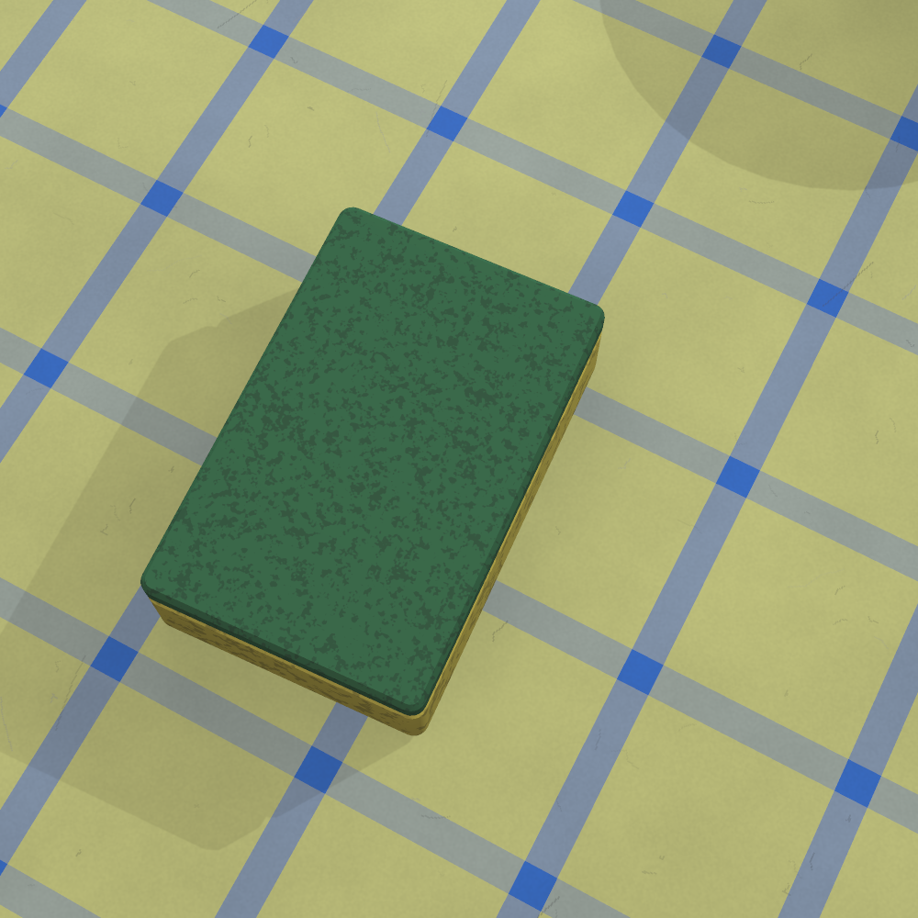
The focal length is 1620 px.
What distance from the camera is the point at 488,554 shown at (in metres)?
0.31

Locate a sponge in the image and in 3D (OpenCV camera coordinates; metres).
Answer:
[376,469], at (-0.016, 0.002, 0.315)

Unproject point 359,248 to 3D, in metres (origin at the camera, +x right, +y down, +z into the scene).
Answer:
(-0.020, -0.043, 0.333)

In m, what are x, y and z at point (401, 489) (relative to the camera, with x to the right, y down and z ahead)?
(-0.011, 0.006, 0.314)

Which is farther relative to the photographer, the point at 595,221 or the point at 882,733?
the point at 595,221

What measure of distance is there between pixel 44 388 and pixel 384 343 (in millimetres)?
79

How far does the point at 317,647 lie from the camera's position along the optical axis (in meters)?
0.30

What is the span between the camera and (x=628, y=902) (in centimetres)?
31.2

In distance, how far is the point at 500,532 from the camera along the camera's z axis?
0.31 metres

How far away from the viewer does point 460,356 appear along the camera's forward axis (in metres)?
0.32

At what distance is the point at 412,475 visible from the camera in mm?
315

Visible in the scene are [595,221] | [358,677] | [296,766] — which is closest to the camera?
[358,677]

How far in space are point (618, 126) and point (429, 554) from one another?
0.12m

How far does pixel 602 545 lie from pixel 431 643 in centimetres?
5.2

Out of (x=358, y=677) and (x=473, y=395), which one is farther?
(x=473, y=395)

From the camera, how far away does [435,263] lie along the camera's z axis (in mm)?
331

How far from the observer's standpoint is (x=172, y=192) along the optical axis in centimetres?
36.7

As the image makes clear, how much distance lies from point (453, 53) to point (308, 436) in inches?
4.48
